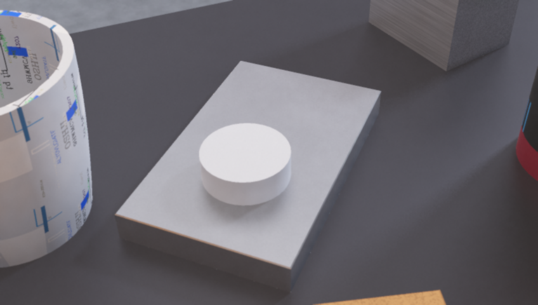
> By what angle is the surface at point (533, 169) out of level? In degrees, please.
90
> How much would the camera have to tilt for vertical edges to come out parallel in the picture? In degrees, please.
40
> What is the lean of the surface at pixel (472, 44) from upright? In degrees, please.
0
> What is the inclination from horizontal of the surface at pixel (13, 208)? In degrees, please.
85
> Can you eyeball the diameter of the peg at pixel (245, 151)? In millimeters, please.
42
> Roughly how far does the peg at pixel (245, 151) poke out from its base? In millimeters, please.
14
